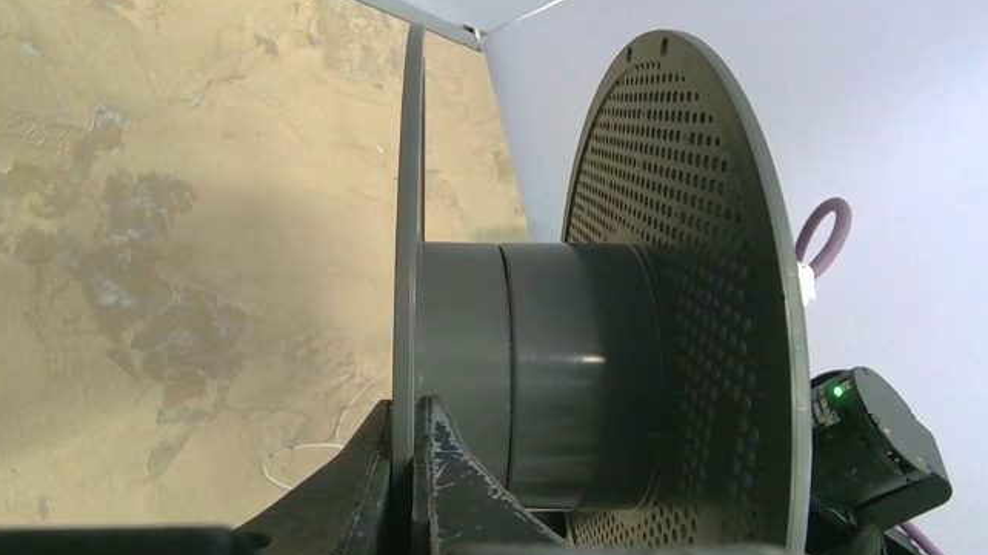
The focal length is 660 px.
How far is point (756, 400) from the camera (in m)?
0.117
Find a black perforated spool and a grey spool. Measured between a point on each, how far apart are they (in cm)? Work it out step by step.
Black perforated spool: at (676, 194), depth ≈ 15.0 cm
Grey spool: at (604, 348), depth ≈ 15.4 cm
Offset in the image plane ≈ 3.9 cm
Depth offset = 15.4 − 15.0 = 0.4 cm
Total distance = √(offset in the image plane² + depth offset²) = √(3.9² + 0.4²) = 3.9 cm
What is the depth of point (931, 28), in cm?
64.5
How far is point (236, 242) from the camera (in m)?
0.424
